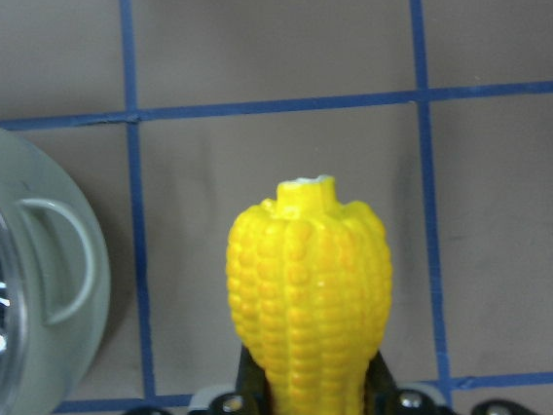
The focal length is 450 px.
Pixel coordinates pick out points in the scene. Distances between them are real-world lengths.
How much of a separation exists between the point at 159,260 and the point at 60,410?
15.0 centimetres

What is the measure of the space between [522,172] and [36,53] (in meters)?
0.41

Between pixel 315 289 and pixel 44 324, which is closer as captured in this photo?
pixel 315 289

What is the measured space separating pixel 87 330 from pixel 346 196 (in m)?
0.22

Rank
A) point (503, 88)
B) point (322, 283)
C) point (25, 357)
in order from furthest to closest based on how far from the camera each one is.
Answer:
point (503, 88)
point (25, 357)
point (322, 283)

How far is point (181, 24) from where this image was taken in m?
0.37

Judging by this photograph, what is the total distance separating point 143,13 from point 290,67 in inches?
5.14

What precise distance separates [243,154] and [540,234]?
25.1 centimetres

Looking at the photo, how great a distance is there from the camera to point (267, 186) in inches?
14.65

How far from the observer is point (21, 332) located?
0.785 feet

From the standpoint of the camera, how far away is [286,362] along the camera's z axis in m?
0.14

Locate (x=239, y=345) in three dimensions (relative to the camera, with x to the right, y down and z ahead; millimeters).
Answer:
(-31, 114, 374)

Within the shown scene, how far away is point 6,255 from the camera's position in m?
0.24

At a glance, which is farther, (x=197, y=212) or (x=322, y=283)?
(x=197, y=212)

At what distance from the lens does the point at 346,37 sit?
1.212 feet

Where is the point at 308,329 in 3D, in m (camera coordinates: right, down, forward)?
(0.009, 0.035, 0.130)

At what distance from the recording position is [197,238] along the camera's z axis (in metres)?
0.37

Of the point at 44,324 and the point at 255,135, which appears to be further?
the point at 255,135

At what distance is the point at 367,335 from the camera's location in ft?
0.44

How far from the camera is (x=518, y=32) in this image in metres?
0.37

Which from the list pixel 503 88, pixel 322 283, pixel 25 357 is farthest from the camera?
pixel 503 88

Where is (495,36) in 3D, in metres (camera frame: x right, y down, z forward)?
(0.179, -0.140, 0.368)
